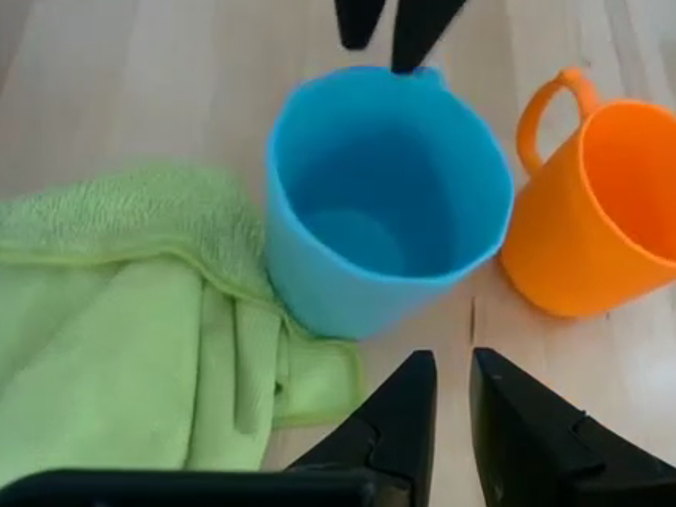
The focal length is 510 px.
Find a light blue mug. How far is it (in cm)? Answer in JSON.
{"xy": [391, 181], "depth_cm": 24.3}
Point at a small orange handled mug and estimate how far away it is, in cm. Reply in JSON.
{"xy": [627, 202], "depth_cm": 27.8}
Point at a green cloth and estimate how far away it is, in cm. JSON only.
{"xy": [103, 349], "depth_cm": 18.9}
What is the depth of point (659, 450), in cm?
28.2
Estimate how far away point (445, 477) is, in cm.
24.0
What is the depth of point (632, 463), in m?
0.060
